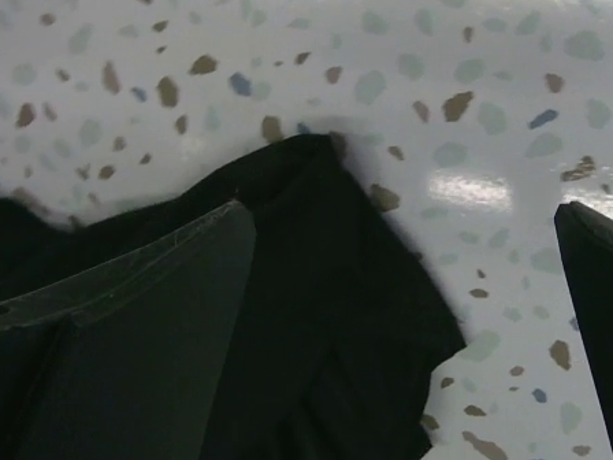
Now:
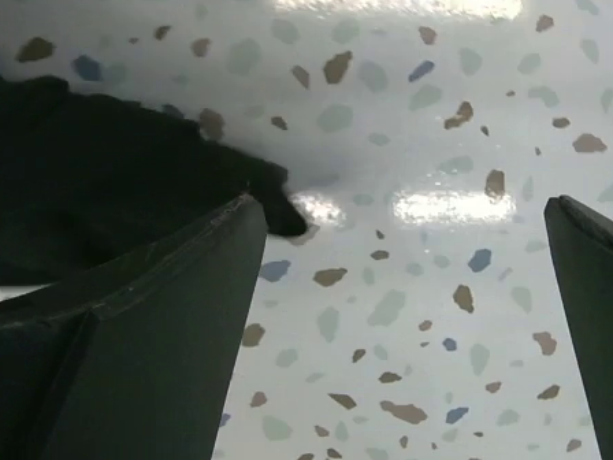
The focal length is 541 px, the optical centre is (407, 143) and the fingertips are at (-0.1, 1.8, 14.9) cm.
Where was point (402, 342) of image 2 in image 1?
[491, 381]
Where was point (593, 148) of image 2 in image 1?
out of view
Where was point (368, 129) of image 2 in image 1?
[482, 169]
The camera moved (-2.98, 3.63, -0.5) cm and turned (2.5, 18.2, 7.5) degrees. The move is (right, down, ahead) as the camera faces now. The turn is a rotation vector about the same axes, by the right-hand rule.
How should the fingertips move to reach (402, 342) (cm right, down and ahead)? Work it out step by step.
Same point in image 1: (491, 381)
Lens distortion: small
Corrected for the turn = (491, 381) rotated by (-2.5, -18.2, -7.5) degrees = (351, 406)
Shift in y = 406 - 342 = 64 px
Pixels from centre = 406 - 143 = 263 px
Depth = (focal length * move down - pixels from centre * move ahead) / shift = (541 * 3.63 - 263 * (-0.5)) / 64 = (1963.83 - (-131.5)) / 64 = 2095.33 / 64 = 32.7 cm
Right of the camera = (x - centre x) * depth / focal length = (402 - 407) * 32.7 / 541 = -0.3 cm
Down from the camera = (y - centre y) * depth / focal length = (342 - 143) * 32.7 / 541 = 12.0 cm
From the fingertips = (right, down, depth) - fingertips = (-0.3, 12.0, 32.7) - (-0.1, 1.8, 14.9) = (-0.2, 10.2, 17.8) cm
Between the fingers? no
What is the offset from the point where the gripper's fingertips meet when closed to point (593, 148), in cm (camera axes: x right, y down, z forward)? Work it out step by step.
Same point in image 1: out of view, so can't triangulate
Depth by eye ≈ 31.9 cm
Right of the camera = (x - centre x) * depth / focal length = (593 - 407) * 31.9 / 541 = 11.0 cm
Down from the camera = (y - centre y) * depth / focal length = (148 - 143) * 31.9 / 541 = 0.3 cm
From the fingertips = (right, down, depth) - fingertips = (11.0, 0.3, 31.9) - (-0.1, 1.8, 14.9) = (11.1, -1.5, 17.0) cm
Between the fingers? no
